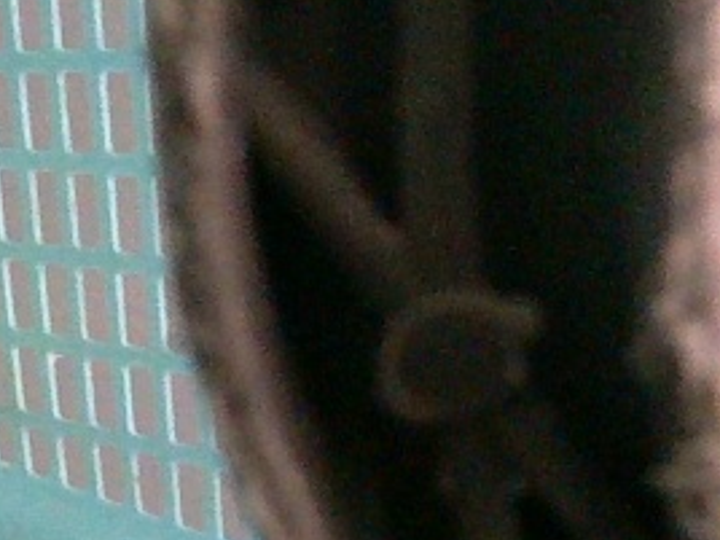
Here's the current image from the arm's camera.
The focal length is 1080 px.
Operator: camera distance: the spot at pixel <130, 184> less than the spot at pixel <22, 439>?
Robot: yep
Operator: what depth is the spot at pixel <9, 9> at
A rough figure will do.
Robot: 0.28 metres
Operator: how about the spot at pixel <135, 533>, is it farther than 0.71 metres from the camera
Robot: nope
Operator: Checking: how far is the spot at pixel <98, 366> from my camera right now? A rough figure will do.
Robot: 0.29 metres
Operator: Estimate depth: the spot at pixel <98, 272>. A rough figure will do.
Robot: 0.29 metres
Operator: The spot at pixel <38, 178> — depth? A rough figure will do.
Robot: 0.29 metres
